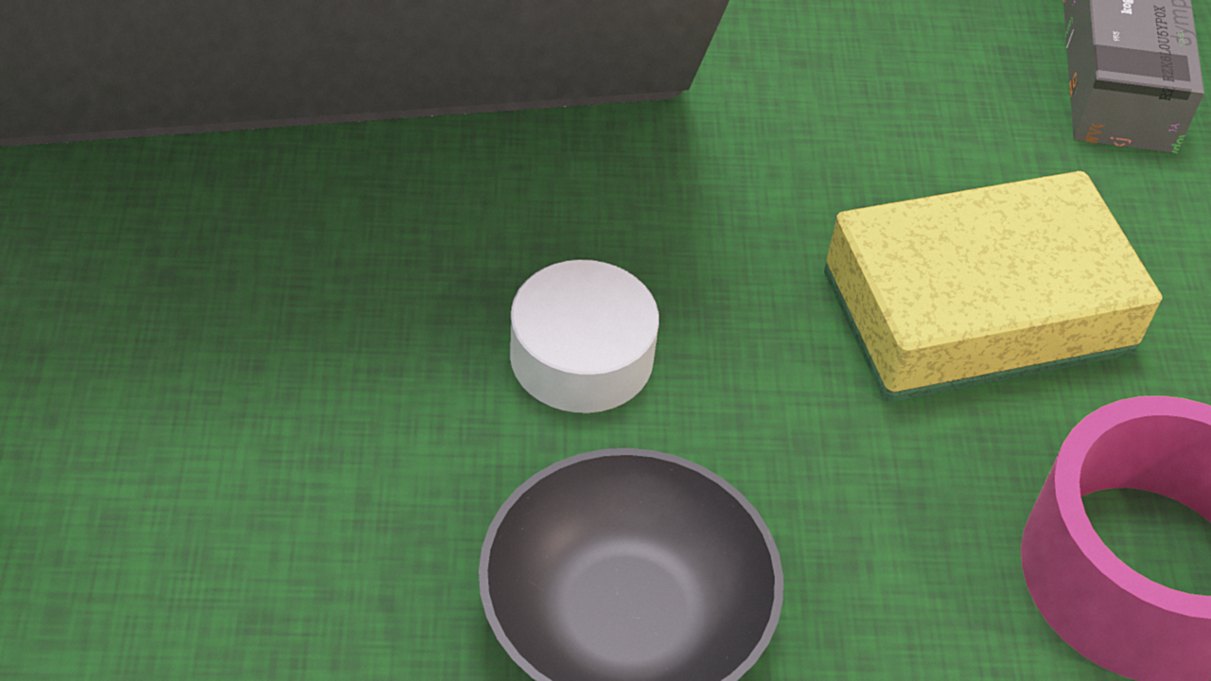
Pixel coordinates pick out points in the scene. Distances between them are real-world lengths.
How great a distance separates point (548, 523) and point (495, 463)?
1.67 inches

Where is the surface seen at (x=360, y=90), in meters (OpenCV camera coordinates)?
(-0.104, -0.107, 0.733)

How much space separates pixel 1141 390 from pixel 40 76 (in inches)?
18.04

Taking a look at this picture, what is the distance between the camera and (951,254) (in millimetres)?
688

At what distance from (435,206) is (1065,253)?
263 millimetres

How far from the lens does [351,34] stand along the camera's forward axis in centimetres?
67.6

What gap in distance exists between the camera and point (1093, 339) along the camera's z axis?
0.689m

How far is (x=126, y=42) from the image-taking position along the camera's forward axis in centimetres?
65.7

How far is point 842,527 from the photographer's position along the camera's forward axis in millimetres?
647

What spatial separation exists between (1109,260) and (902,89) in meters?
0.153

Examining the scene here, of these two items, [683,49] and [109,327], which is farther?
[683,49]

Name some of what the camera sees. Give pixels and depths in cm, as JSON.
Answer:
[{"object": "cylinder", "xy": [583, 336], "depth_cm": 66.3}]

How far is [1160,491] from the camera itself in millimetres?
665

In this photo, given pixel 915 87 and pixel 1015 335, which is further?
pixel 915 87

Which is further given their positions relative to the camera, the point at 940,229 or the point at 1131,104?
the point at 1131,104

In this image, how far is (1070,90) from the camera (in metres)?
0.805

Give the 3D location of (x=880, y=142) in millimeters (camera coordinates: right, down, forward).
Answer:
(124, -90, 778)

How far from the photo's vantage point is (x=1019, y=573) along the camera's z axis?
25.18 inches
